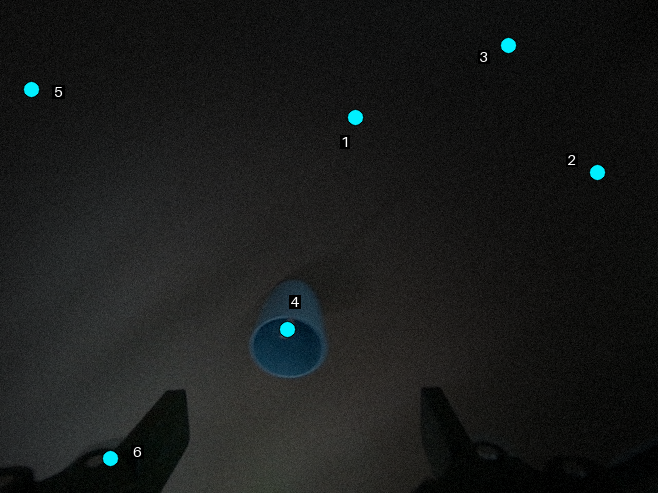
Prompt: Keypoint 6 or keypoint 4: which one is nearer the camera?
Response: The closer one is keypoint 6.

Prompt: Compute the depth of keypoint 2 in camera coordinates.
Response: Depth: 458 mm.

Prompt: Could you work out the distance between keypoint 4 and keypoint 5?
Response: Looks like 364 mm.

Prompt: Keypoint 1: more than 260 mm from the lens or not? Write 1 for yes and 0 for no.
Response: 1

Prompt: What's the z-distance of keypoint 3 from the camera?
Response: It's about 400 mm away.

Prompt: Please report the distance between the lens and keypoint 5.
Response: Roughly 395 mm.

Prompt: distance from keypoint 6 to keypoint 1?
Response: 382 mm or so.

